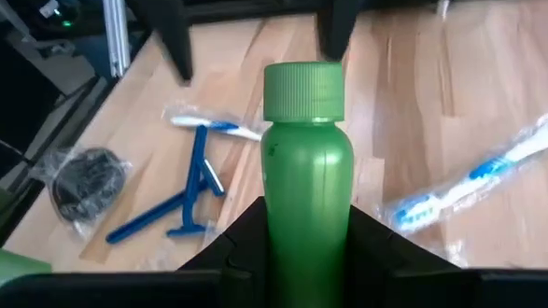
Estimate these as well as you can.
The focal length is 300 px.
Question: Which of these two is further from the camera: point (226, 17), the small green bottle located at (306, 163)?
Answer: point (226, 17)

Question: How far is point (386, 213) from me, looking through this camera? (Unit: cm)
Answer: 22.6

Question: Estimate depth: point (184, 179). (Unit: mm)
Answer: 296

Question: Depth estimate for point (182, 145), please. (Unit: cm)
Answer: 32.4

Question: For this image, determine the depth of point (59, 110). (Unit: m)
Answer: 1.956

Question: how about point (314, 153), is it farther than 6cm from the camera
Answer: yes

